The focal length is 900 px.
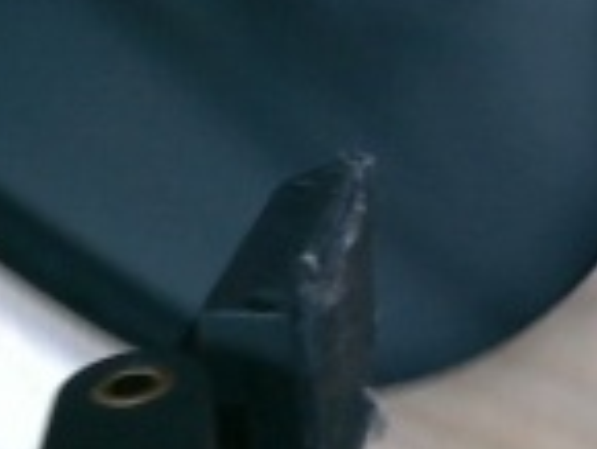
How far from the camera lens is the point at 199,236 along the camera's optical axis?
21.6 centimetres

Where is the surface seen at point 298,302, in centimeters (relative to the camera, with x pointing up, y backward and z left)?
(-0.6, -7.5, 0.0)

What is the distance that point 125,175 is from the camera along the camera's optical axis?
222 millimetres

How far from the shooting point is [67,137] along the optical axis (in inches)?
8.93

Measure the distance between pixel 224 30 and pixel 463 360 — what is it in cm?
9.7

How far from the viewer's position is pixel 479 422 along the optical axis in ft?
0.652

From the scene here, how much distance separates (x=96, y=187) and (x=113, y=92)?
0.023m

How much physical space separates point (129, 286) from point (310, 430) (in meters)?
0.146

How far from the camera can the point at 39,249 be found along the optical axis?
8.79 inches

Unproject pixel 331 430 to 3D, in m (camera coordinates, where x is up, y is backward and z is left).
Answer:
(-0.018, -0.080, -0.003)

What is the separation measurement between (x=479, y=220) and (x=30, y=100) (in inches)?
4.37

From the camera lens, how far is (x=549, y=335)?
0.651ft

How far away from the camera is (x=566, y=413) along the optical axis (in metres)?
0.195

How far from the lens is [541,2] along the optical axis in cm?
20.9

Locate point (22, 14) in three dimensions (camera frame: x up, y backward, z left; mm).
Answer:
(51, -234, 65)

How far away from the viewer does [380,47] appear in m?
0.214

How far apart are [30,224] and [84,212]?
1.3cm

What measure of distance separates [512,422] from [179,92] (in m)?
0.110
